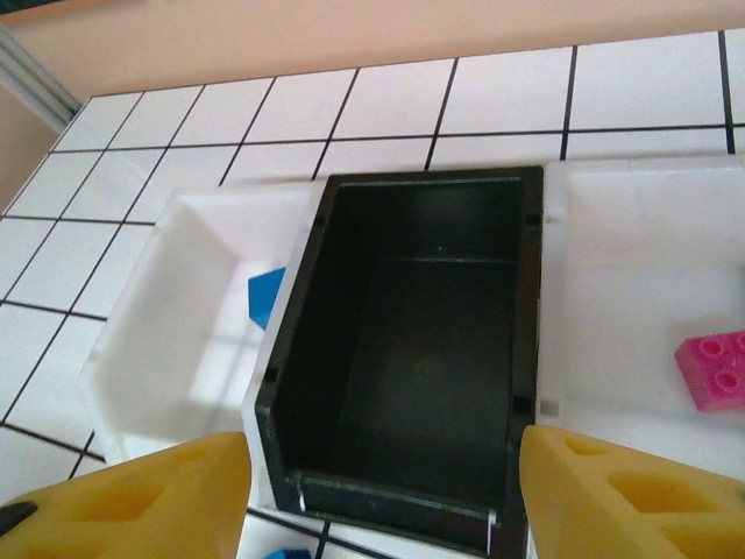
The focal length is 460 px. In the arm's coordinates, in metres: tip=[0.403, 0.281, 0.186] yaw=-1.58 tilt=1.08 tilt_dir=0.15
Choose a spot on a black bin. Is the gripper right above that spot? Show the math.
Black bin: at (409, 349)
Spot straight below the gripper: (473, 526)
Offset right in the picture ≈ -0.030 m
Offset up in the picture ≈ 0.103 m
Picture right, in the arm's axes = (cos(yaw), sin(yaw)) = (cos(-1.58), sin(-1.58)) = (-0.009, -1.000)
Picture up, in the arm's axes = (-sin(yaw), cos(yaw)) = (1.000, -0.009)
Move = offset right × picture right + offset up × picture up = -0.030 × (-0.009, -1.000) + 0.103 × (1.000, -0.009) = (0.103, 0.029) m
Goal = tip + move = (0.403, 0.281) + (0.103, 0.029) = (0.506, 0.310) m
Distance to move = √(0.103² + 0.029²) = 0.107 m
Lined up (within 0.02 m)? 0.107 ≥ 0.02, so no
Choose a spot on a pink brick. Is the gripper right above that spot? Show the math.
Pink brick: at (714, 369)
Spot straight below the gripper: (473, 526)
Offset right in the picture ≈ 0.119 m
Offset up in the picture ≈ 0.062 m
Picture right, in the arm's axes = (cos(yaw), sin(yaw)) = (cos(-1.58), sin(-1.58)) = (-0.009, -1.000)
Picture up, in the arm's axes = (-sin(yaw), cos(yaw)) = (1.000, -0.009)
Move = offset right × picture right + offset up × picture up = 0.119 × (-0.009, -1.000) + 0.062 × (1.000, -0.009) = (0.061, -0.120) m
Goal = tip + move = (0.403, 0.281) + (0.061, -0.120) = (0.464, 0.161) m
Distance to move = √(0.061² + (-0.120)²) = 0.135 m
Lined up (within 0.02 m)? 0.135 ≥ 0.02, so no
